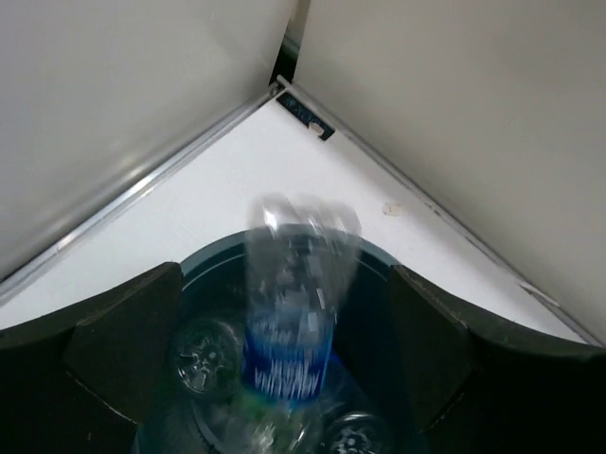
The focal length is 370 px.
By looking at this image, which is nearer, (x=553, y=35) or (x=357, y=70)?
(x=553, y=35)

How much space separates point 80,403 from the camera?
85 millimetres

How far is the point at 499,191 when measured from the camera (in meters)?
0.52

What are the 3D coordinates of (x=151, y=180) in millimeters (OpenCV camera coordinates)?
(-207, -72, 529)

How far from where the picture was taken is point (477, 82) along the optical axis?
0.44 m

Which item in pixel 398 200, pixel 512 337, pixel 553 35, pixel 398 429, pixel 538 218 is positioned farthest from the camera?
pixel 398 200

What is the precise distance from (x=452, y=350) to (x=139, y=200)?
1.638 feet

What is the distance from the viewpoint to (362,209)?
579 millimetres

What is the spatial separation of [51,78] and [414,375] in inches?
14.36

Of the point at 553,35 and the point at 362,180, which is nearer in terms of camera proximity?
the point at 553,35

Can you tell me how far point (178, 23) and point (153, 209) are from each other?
0.779 ft

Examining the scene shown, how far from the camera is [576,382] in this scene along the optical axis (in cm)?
4.8

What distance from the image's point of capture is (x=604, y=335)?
57.0 cm

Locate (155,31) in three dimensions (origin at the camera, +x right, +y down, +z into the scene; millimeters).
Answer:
(-140, -199, 368)

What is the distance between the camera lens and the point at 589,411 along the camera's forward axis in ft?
0.16

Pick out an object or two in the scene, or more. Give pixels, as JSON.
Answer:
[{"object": "blue-labelled bottle", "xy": [289, 322]}]

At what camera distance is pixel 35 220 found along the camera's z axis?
44.5 cm

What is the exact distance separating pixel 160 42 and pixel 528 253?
1.880 ft
